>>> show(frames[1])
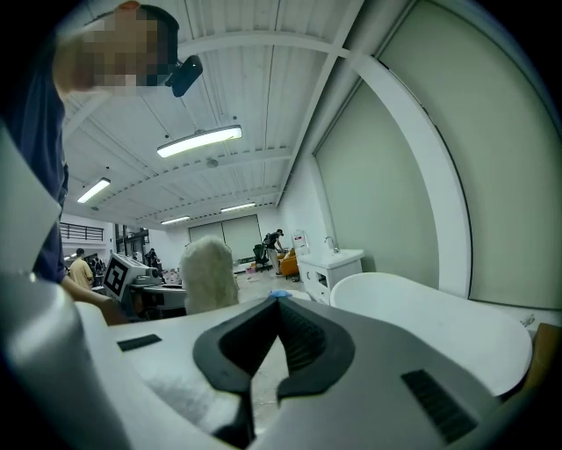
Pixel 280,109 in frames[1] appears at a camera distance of 1.5 m.
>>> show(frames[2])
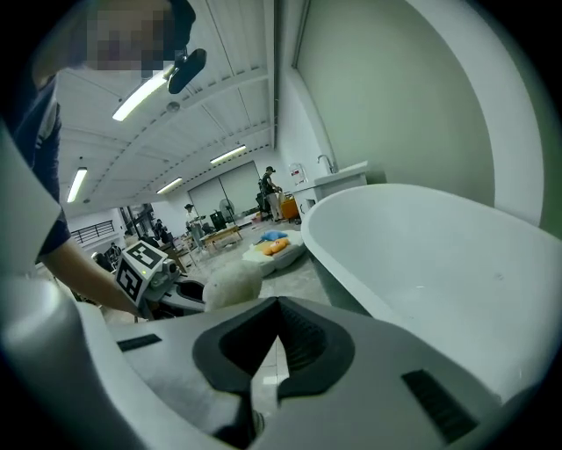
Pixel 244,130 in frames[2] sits 3.1 m from the camera.
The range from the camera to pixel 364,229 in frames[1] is 1.4 m.
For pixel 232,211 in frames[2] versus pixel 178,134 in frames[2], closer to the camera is pixel 178,134 in frames[2].
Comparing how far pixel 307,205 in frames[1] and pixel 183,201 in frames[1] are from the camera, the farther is pixel 183,201 in frames[1].
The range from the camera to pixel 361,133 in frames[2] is 0.9 m.
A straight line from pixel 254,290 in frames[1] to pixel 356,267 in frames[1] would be 2.6 m long.
